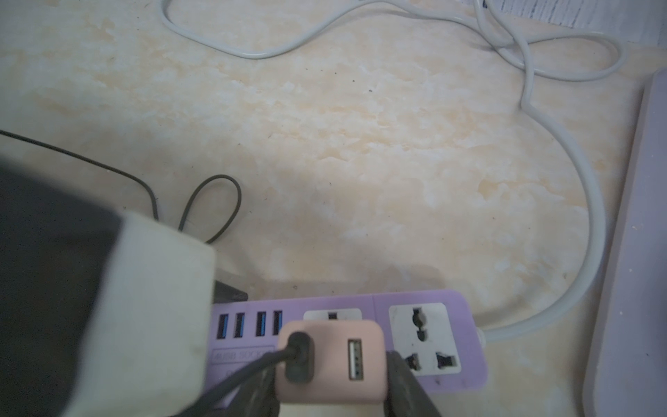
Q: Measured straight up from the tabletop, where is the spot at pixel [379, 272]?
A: approx. 0.0 cm
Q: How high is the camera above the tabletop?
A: approx. 16.5 cm
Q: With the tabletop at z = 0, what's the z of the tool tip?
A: approx. 5.8 cm
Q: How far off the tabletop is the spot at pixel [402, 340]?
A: approx. 3.6 cm
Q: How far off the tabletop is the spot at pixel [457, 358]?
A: approx. 3.7 cm
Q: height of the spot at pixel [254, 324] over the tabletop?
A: approx. 3.0 cm
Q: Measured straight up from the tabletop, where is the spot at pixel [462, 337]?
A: approx. 3.6 cm
